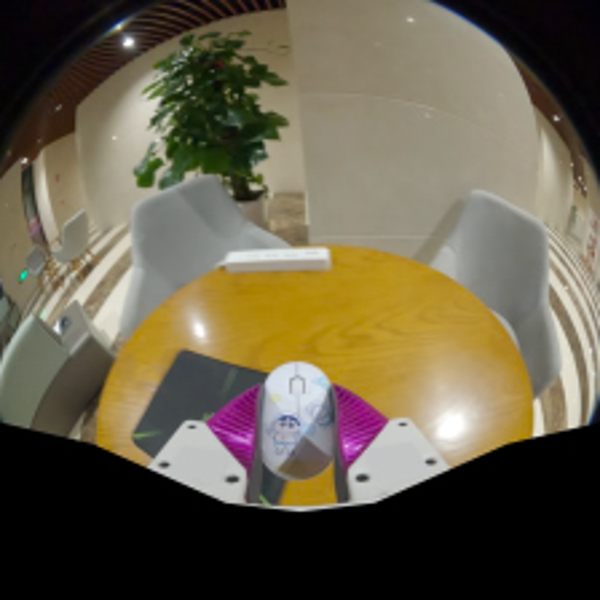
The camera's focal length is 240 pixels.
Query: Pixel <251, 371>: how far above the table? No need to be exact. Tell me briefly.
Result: It's 0.00 m up.
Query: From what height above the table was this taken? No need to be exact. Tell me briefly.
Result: It's 0.31 m up.
